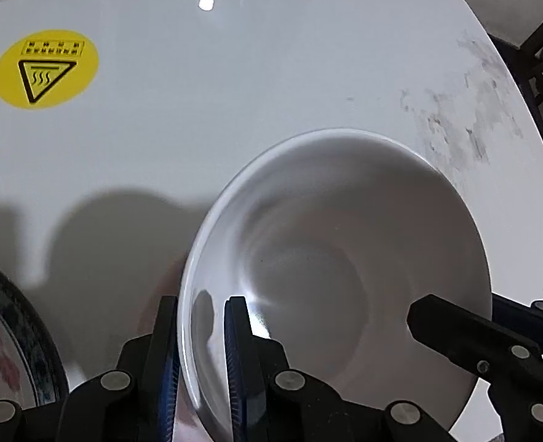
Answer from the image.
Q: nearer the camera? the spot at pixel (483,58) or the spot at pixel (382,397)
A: The spot at pixel (382,397).
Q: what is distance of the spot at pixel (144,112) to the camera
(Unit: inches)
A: 11.1 inches.
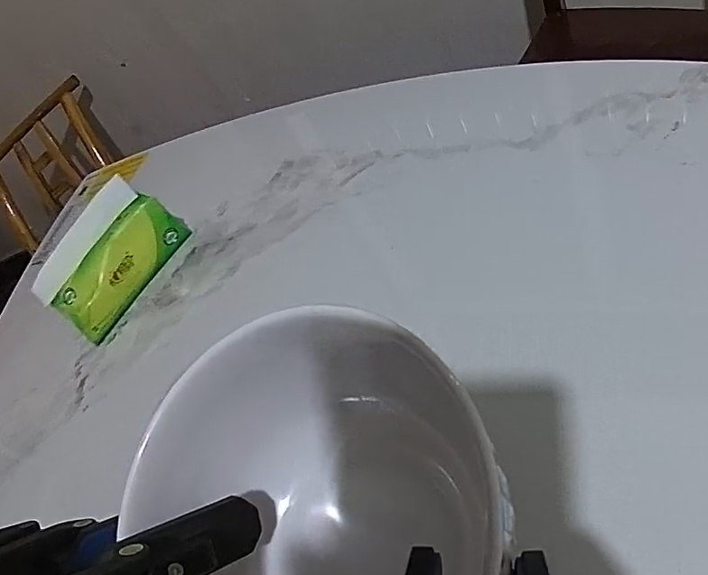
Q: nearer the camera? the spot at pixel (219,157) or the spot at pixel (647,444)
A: The spot at pixel (647,444).
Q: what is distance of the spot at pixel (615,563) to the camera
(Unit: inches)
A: 7.4 inches.
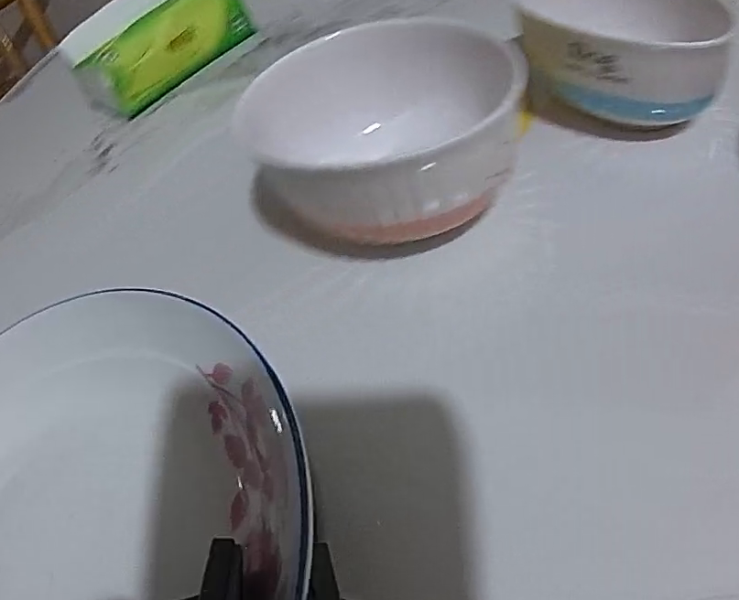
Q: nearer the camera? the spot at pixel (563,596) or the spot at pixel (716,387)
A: The spot at pixel (563,596).
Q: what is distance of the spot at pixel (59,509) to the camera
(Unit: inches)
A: 5.6 inches.
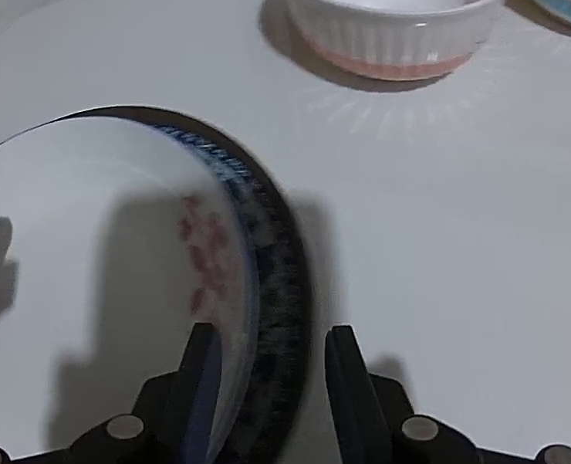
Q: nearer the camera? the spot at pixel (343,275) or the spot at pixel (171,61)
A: The spot at pixel (343,275).
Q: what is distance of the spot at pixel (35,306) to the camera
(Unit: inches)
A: 7.1 inches.
